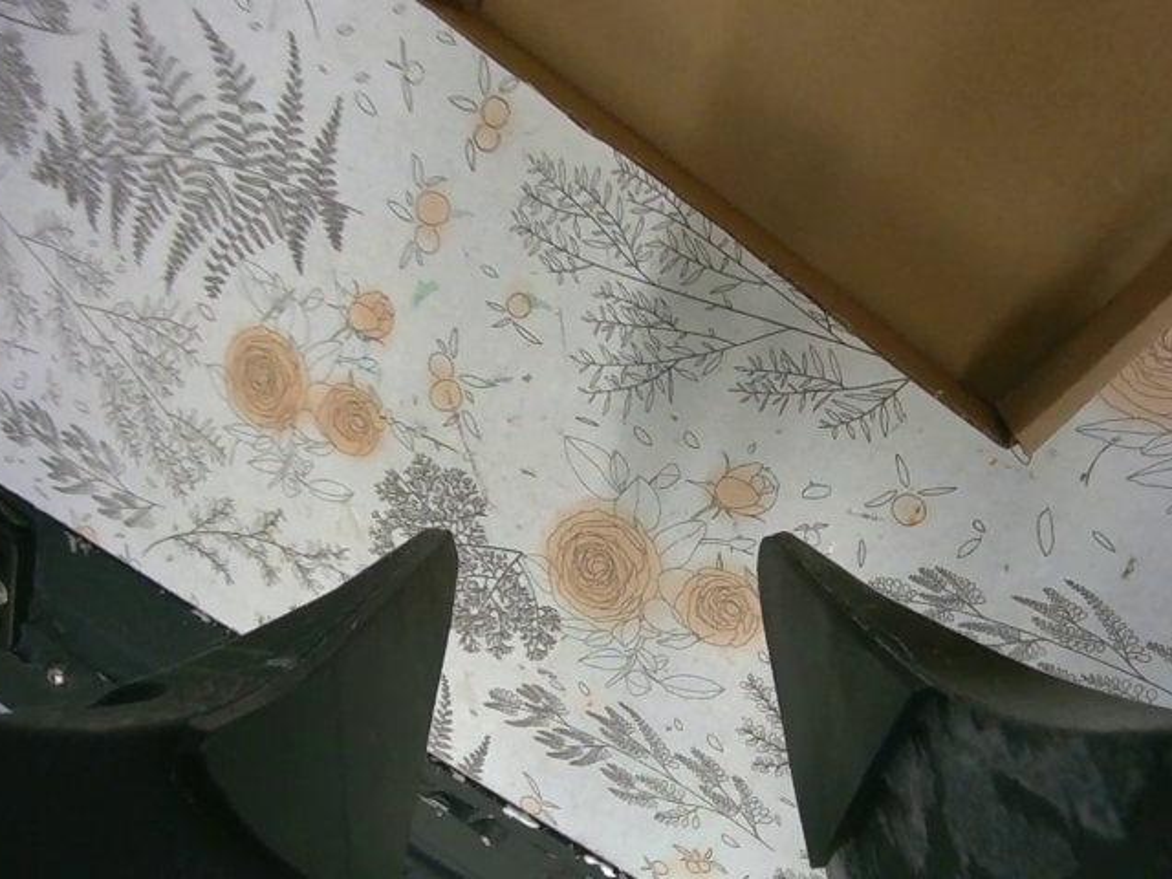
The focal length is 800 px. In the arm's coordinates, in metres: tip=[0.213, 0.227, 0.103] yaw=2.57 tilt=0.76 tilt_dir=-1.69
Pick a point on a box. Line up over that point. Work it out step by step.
Box: pixel (1004, 169)
Spot straight below the gripper: (733, 446)
Gap right in the image ≈ 0.068 m
Gap up in the image ≈ 0.076 m
Image right, in the arm's axes = (cos(yaw), sin(yaw)) = (cos(2.57), sin(2.57)) = (-0.841, 0.541)
Image up, in the arm's axes = (-sin(yaw), cos(yaw)) = (-0.541, -0.841)
Move = gap right × image right + gap up × image up = 0.068 × (-0.841, 0.541) + 0.076 × (-0.541, -0.841) = (-0.098, -0.027) m
Goal = tip + move = (0.213, 0.227) + (-0.098, -0.027) = (0.115, 0.200) m
Length of the move = √((-0.098)² + (-0.027)²) = 0.102 m
Already lined up (within 0.02 m)? 0.102 ≥ 0.02, so no
